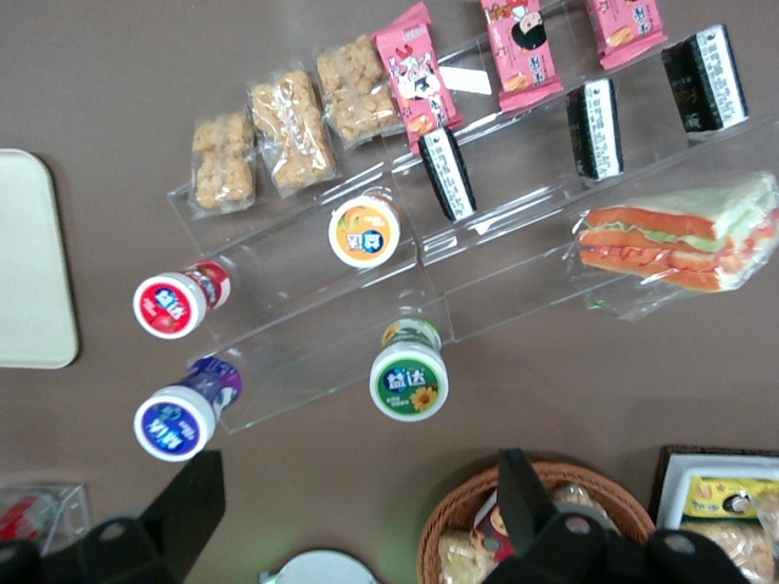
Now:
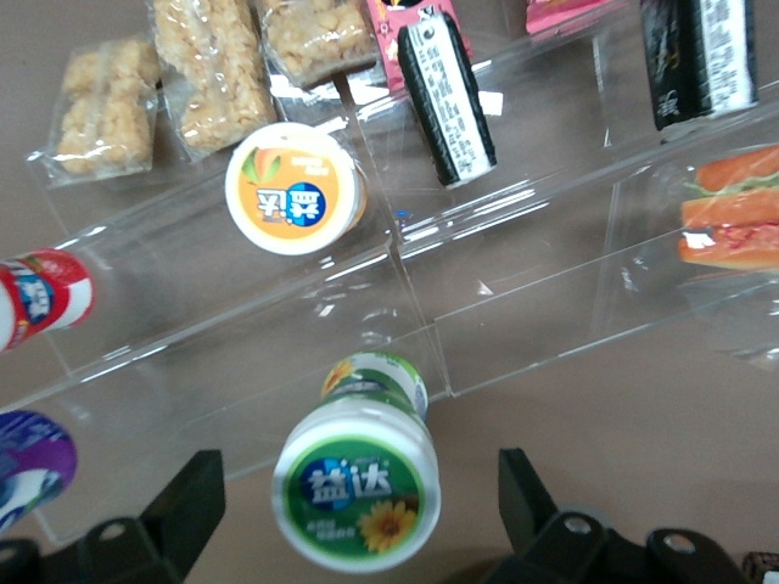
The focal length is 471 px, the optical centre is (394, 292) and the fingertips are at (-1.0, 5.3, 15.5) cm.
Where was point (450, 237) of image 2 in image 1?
[452, 252]
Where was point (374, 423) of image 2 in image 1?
[416, 351]
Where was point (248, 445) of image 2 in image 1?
[338, 372]
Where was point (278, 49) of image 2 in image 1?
[337, 123]
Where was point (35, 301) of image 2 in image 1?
[211, 294]
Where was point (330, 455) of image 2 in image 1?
[397, 367]
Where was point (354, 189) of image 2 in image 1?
[397, 229]
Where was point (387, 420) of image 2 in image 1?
[422, 350]
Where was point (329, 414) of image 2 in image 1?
[394, 349]
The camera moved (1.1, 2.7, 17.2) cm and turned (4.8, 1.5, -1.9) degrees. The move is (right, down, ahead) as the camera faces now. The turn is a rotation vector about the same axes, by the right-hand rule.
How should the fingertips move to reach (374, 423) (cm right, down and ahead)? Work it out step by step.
Match in image 1: (416, 351)
Lens distortion: small
Corrected for the turn = (416, 351) rotated by (-4.8, -1.5, 1.9) degrees = (401, 392)
Shift in y = 392 - 423 = -31 px
Pixels from centre = 392 - 292 = 100 px
Depth = (focal length * move down - pixels from centre * move ahead) / shift = (471 * 2.7 - 100 * 17.2) / (-31) = (1271.7 - 1720) / (-31) = -448.3 / (-31) = 14.5 cm
Right of the camera = (x - centre x) * depth / focal length = (374 - 394) * 14.5 / 471 = -0.6 cm
Down from the camera = (y - centre y) * depth / focal length = (423 - 292) * 14.5 / 471 = 4.0 cm
From the fingertips = (right, down, depth) - fingertips = (-0.6, 4.0, 14.5) - (-1.0, 5.3, 15.5) = (0.4, -1.3, -1.0) cm
Between the fingers? maybe
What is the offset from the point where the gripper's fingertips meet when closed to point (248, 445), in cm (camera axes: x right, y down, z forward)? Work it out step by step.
Match in image 1: (338, 372)
Lens distortion: small
Corrected for the turn = (338, 372) rotated by (-4.8, -1.5, 1.9) degrees = (321, 411)
Shift in x = 321 - 248 = 73 px
Pixels from centre = 321 - 394 = -73 px
Depth = (focal length * move right - pixels from centre * move ahead) / shift = (471 * 1.1 - (-73) * 17.2) / 73 = (518.1 - (-1255.6)) / 73 = 1773.7 / 73 = 24.3 cm
Right of the camera = (x - centre x) * depth / focal length = (248 - 394) * 24.3 / 471 = -7.5 cm
Down from the camera = (y - centre y) * depth / focal length = (445 - 292) * 24.3 / 471 = 7.9 cm
From the fingertips = (right, down, depth) - fingertips = (-7.5, 7.9, 24.3) - (-1.0, 5.3, 15.5) = (-6.5, 2.6, 8.8) cm
Between the fingers? no
